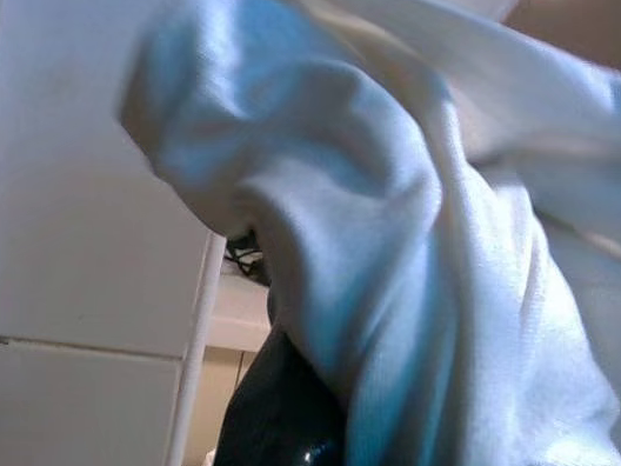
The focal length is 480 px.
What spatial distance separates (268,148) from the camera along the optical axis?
3.15 inches

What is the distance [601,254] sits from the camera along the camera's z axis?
0.098 metres

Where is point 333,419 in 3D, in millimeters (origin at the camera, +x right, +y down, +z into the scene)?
(3, 23, 57)

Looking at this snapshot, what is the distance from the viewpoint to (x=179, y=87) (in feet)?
0.301

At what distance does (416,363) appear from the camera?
0.056 m

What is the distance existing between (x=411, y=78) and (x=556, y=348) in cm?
5.0

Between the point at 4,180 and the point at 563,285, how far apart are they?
1.112 feet

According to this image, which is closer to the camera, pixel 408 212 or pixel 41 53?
pixel 408 212

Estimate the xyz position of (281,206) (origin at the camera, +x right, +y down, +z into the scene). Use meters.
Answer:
(-0.004, -0.004, 0.066)

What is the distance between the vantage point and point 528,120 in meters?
0.087

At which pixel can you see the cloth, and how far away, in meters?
[405, 284], 0.058 meters

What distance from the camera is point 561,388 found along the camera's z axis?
0.217 feet

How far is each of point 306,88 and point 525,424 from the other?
6.2 centimetres

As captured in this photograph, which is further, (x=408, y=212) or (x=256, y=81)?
(x=256, y=81)

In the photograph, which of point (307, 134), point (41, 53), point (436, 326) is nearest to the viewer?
point (436, 326)

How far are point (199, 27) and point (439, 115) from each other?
4.9 cm

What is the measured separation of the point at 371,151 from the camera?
6.9cm

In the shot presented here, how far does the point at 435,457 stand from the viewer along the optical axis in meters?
0.054
